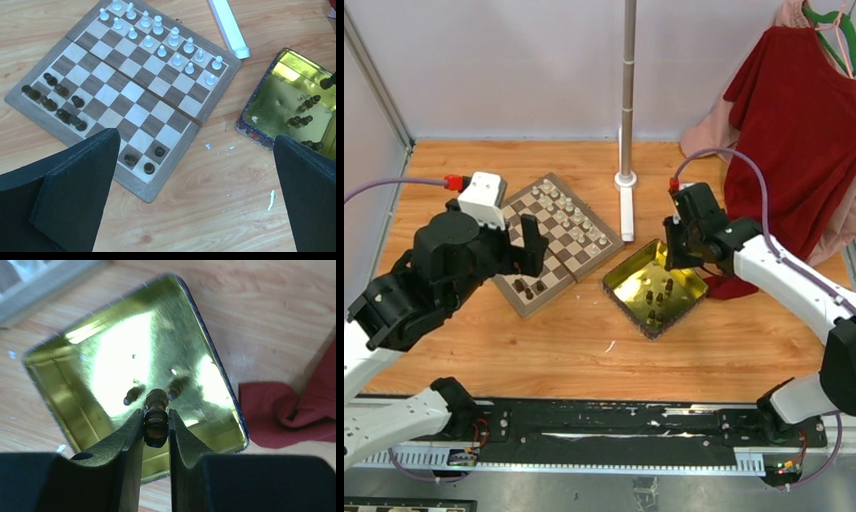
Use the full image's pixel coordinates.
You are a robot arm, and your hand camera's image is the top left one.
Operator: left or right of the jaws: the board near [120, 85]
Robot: Left
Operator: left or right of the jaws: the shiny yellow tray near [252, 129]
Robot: Right
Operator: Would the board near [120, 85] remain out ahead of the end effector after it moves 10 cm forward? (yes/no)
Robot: Yes
